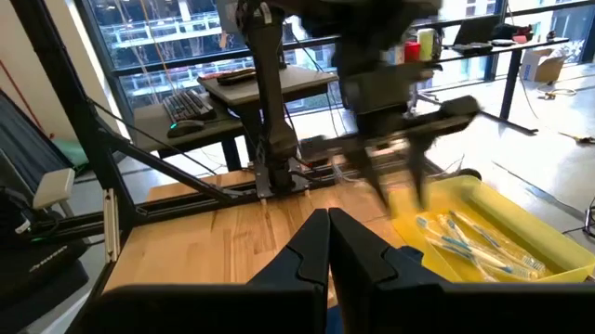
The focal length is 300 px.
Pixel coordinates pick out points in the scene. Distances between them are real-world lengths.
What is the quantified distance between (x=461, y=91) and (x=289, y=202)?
3.871m

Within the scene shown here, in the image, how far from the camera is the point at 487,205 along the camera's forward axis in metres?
0.575

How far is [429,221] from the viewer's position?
1.916ft

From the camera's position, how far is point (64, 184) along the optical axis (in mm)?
1057

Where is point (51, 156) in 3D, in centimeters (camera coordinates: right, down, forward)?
(-231.1, -9.7, 273.2)

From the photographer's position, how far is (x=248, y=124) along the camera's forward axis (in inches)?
43.01

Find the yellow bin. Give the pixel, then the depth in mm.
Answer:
(483, 231), 541 mm

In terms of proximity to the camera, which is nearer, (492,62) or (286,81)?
(286,81)

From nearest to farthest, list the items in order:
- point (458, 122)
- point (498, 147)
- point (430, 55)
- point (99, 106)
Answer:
1. point (458, 122)
2. point (99, 106)
3. point (430, 55)
4. point (498, 147)

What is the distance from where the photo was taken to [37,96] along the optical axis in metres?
2.959

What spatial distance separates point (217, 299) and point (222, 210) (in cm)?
71.1

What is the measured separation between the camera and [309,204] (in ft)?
2.273

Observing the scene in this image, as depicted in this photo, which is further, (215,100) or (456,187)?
(215,100)

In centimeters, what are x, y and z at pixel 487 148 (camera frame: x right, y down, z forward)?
(161.9, -15.9, 263.4)

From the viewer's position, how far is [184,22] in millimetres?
3201

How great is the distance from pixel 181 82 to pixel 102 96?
801 millimetres

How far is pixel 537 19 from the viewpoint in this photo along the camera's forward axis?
377.7 centimetres

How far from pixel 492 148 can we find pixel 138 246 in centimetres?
284.1
